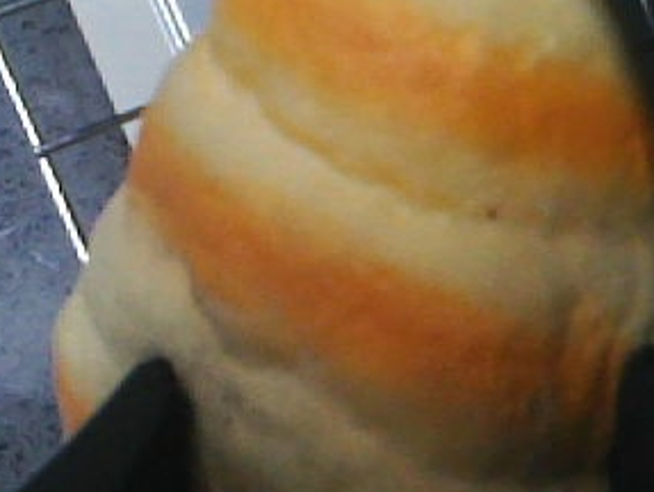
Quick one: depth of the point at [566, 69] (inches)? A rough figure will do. 4
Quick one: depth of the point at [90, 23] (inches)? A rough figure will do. 9
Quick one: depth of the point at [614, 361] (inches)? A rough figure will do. 4
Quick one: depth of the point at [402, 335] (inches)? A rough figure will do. 4
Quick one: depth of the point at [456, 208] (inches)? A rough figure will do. 4
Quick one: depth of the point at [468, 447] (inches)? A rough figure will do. 4
